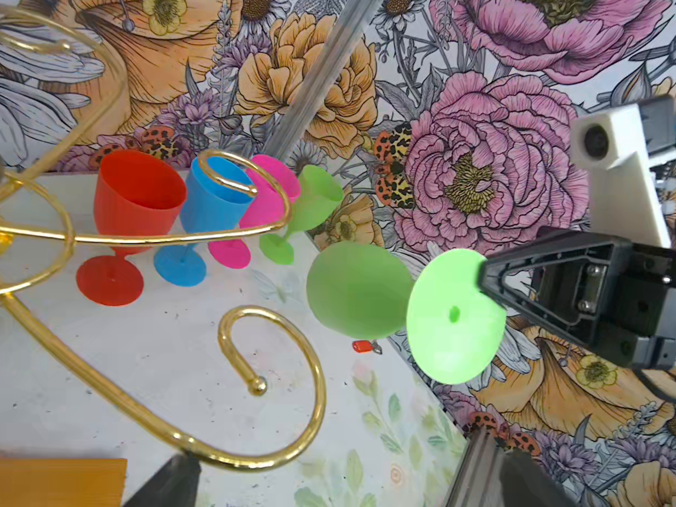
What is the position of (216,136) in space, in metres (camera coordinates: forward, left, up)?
(0.751, 0.240, 0.216)

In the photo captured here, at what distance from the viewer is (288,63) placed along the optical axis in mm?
737

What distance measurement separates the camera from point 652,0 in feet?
1.686

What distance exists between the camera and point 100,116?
1.815 ft

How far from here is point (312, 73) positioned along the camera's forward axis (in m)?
0.793

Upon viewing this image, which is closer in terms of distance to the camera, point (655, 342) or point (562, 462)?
point (655, 342)

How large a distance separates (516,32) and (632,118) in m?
0.493

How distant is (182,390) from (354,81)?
631 mm

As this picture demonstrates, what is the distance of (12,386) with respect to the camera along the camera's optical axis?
1.200 feet

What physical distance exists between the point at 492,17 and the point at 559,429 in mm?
709

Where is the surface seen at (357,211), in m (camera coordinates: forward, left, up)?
(0.832, -0.045, 0.087)

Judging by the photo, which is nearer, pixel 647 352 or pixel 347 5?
pixel 647 352

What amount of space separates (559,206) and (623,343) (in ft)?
1.572

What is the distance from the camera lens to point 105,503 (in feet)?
1.087

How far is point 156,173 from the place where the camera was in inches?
17.23

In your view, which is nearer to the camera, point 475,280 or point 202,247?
point 475,280

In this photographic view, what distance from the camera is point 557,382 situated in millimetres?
669

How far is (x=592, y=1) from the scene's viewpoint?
549 mm

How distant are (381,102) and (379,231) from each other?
0.806ft

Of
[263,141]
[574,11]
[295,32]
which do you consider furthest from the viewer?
[263,141]

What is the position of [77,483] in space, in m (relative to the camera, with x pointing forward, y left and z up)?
(0.329, 0.230, -0.191)

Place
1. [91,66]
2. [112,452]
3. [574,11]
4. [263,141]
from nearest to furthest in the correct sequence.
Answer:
[112,452]
[91,66]
[574,11]
[263,141]

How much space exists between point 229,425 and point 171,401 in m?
0.073
